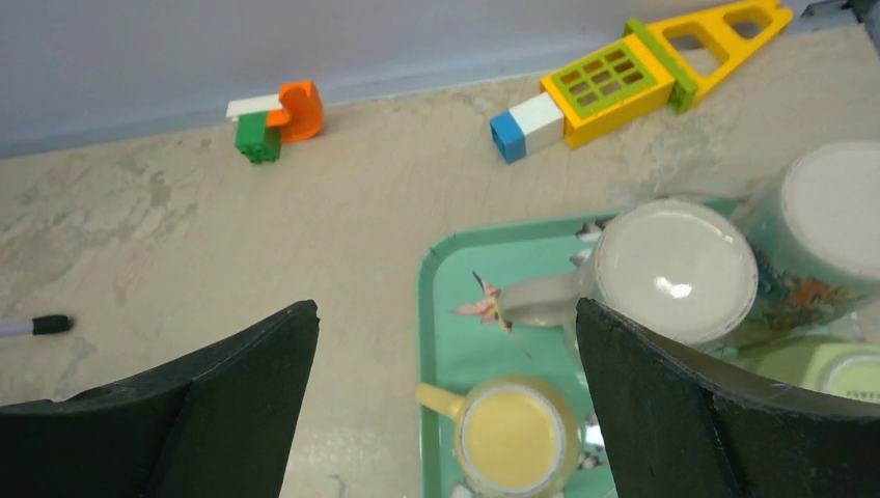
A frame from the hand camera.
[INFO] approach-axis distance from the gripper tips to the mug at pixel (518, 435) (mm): 10
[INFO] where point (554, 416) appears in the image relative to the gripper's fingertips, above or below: below
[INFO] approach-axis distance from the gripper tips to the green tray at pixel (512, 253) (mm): 179
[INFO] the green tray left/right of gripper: right
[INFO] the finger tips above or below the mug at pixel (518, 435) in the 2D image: above
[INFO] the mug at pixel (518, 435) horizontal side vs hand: right
